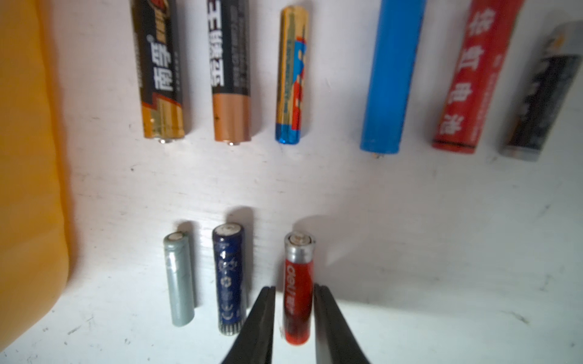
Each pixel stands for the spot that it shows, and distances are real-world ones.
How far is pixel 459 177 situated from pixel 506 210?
0.025 meters

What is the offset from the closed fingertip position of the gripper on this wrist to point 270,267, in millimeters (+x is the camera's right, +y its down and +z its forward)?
(-10, -11, 4)

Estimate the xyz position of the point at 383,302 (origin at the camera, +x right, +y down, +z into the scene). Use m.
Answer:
(0.045, 0.055, 0.099)

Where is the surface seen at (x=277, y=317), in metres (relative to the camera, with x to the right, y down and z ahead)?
(-0.006, 0.066, 0.105)

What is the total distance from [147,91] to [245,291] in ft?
0.282

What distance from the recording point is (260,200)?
0.300 ft

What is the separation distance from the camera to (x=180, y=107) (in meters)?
0.078

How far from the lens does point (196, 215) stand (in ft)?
0.312

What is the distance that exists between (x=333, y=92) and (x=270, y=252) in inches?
2.81

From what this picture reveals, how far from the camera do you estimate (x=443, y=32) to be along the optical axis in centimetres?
7.3

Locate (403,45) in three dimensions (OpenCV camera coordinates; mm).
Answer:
(36, -40, 64)

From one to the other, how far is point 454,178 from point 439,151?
13 mm

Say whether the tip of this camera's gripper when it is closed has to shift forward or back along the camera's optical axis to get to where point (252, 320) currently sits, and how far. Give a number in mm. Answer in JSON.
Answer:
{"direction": "back", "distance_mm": 23}

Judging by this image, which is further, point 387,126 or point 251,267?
point 251,267

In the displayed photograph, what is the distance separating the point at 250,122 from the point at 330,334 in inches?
2.91

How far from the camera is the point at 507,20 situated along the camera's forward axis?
6.1cm

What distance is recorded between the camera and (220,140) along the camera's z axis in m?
0.074

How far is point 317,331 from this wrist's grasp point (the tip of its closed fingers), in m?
0.016

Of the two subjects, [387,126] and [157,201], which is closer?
[387,126]

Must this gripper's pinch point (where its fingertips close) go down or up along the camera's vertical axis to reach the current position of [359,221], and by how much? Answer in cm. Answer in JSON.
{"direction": "up", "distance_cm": 3.4}

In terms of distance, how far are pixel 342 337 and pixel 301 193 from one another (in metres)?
0.049

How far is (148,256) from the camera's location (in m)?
0.102

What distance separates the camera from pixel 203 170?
90 mm

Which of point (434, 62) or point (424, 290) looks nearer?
point (434, 62)

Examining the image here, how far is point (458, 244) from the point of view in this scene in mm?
90
